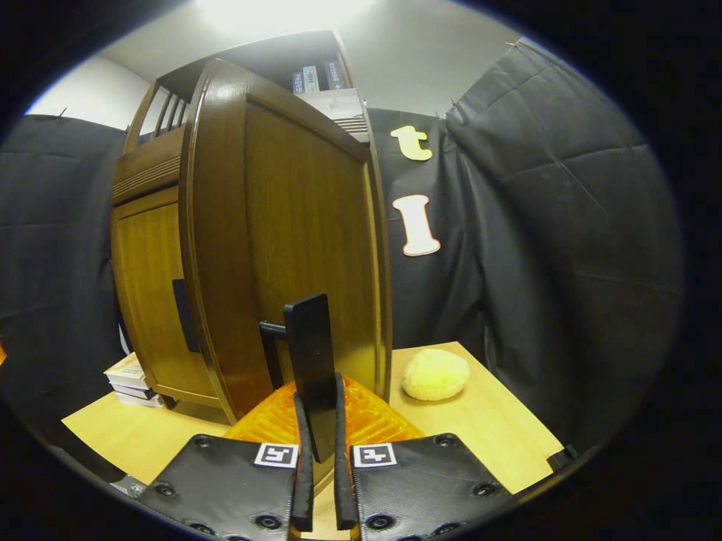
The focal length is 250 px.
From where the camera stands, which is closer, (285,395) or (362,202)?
(285,395)

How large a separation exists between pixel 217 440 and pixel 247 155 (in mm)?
173

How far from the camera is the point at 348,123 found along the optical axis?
0.309 meters

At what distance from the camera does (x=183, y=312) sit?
0.961 ft

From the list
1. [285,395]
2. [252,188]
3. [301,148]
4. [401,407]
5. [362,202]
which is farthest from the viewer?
[401,407]

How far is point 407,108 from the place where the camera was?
116.0 centimetres

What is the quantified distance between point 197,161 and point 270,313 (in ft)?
0.381

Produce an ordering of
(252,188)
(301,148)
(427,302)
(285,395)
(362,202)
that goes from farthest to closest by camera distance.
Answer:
(427,302) > (362,202) > (301,148) > (252,188) > (285,395)

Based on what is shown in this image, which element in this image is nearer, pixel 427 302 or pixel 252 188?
pixel 252 188

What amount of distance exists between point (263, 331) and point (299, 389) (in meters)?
0.052

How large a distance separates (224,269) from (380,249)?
9.66 inches

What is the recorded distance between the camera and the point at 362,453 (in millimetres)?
58

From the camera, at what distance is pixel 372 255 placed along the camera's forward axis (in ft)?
1.098

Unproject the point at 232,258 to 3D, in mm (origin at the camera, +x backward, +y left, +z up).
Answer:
(-123, 72, 8)

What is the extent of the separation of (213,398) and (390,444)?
1.531 ft

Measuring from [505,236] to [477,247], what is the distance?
17.3cm

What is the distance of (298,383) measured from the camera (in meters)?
0.104

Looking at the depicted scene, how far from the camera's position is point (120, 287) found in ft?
1.007

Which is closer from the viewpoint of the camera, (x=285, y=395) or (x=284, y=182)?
(x=285, y=395)

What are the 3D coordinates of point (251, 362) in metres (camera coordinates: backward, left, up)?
(-0.128, 0.065, -0.065)

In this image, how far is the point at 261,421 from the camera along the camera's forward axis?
7.9cm

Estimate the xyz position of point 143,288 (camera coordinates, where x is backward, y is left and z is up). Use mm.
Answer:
(-315, 403, -37)

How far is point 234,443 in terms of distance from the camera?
53mm
